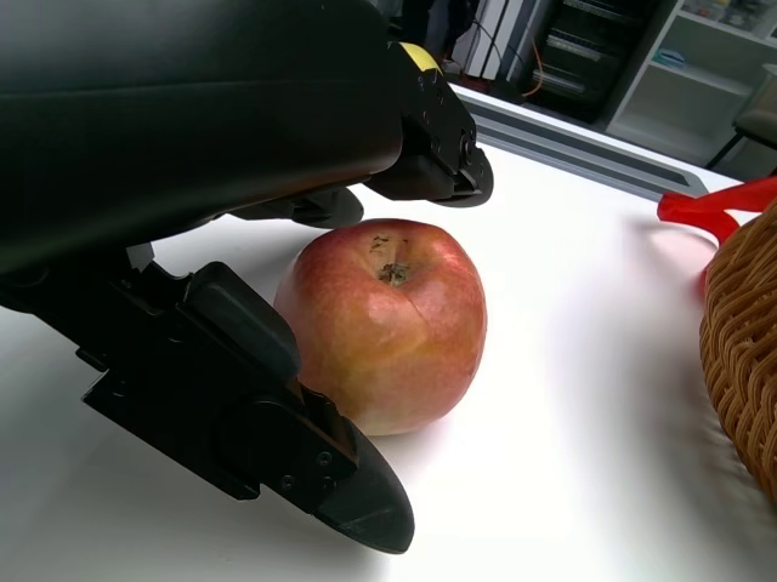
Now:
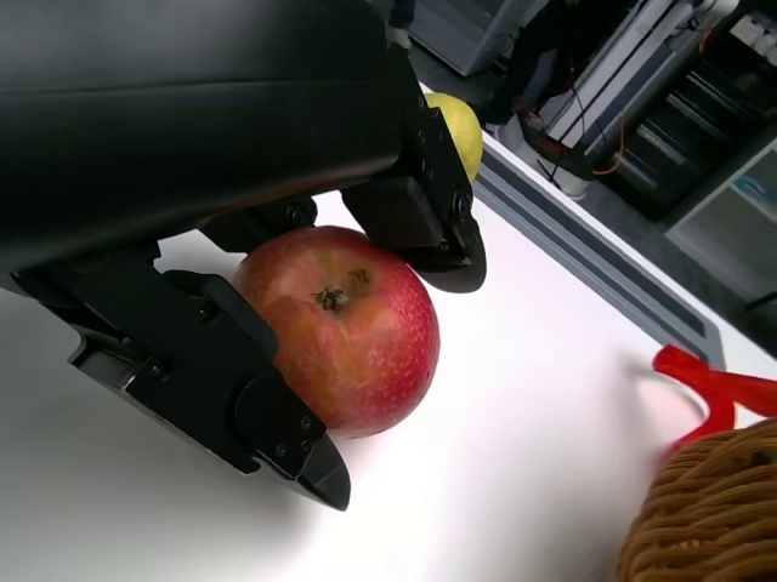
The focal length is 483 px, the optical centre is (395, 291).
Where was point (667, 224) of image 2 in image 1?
[605, 121]
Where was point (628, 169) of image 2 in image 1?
[551, 82]
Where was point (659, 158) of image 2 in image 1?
[577, 60]
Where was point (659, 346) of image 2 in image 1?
[656, 200]
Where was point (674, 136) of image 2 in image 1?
[583, 35]
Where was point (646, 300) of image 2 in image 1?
[628, 170]
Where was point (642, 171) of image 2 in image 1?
[565, 79]
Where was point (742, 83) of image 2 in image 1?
out of view
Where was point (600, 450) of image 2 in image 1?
[645, 294]
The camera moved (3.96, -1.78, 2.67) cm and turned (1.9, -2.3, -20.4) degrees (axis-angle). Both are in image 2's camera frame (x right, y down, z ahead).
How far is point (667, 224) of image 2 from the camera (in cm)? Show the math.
In image 1: (605, 121)
Lens distortion: small
With the camera's turn undone = (605, 121) rotated by (-1.9, 2.3, 20.4) degrees = (670, 223)
Parallax in x = 670 - 667 = 3 px, too small to triangulate
Estimated depth ≈ 310.0 cm
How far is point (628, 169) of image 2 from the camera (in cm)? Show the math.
In image 1: (551, 82)
Lens distortion: small
With the camera's turn undone = (551, 82) rotated by (-1.9, 2.3, 20.4) degrees = (631, 168)
Parallax in x = 631 - 628 = 3 px, too small to triangulate
Estimated depth ≈ 310.8 cm
